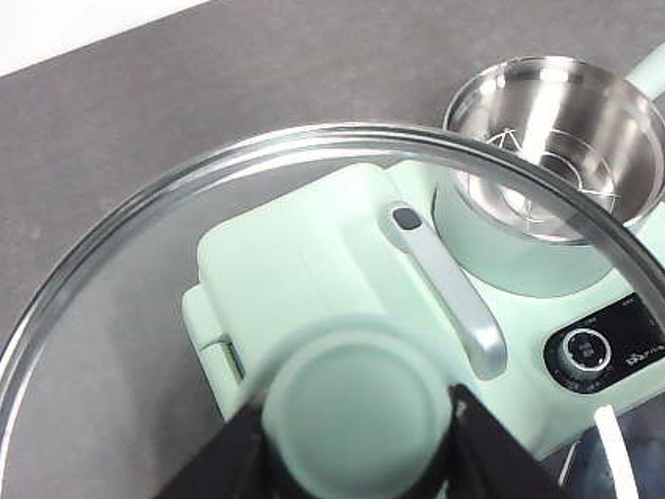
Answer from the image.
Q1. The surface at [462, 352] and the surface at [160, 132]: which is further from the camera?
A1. the surface at [160, 132]

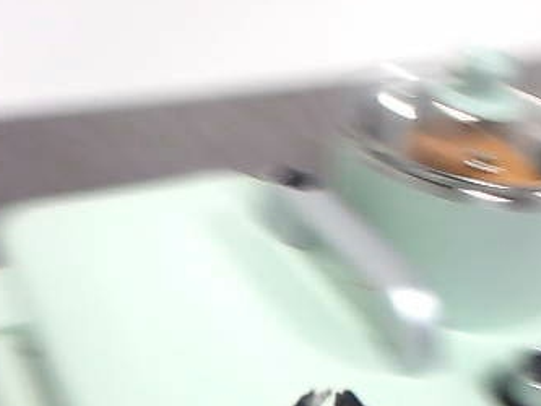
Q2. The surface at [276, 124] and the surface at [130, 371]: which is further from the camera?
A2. the surface at [276, 124]

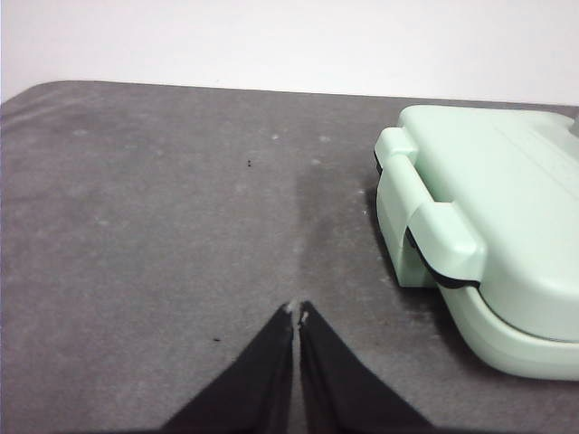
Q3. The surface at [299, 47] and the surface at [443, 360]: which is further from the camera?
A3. the surface at [299, 47]

